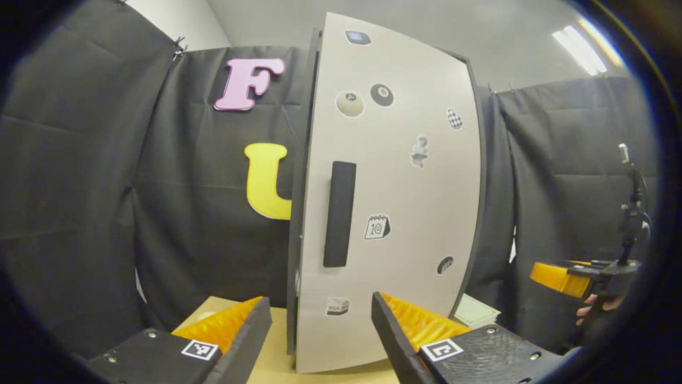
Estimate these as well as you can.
Prompt: is there a dark vertical handle here
Answer yes or no.
Response: Yes

Prompt: Is distance camera to the point at <273, 249> smaller than 40 inches? Answer yes or no.
Response: Yes

Prompt: What's the z-distance of the grey cabinet door at <392, 198> from the camera?
Response: It's 16.0 inches away.

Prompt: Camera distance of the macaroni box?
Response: I don't see any macaroni box in this image.

